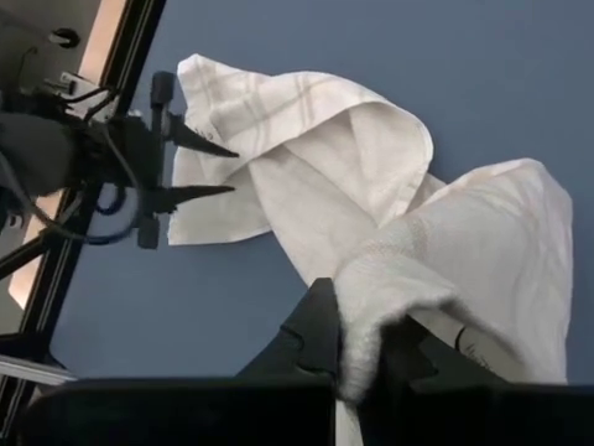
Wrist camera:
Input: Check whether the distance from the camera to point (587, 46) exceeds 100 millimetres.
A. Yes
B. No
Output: A
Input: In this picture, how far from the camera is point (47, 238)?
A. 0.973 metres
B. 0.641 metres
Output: B
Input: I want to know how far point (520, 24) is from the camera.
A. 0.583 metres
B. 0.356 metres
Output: B
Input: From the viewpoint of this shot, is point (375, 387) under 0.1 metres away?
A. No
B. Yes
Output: B
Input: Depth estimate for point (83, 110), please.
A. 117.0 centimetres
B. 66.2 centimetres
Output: B
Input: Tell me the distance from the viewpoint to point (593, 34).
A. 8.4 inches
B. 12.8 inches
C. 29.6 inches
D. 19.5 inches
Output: B
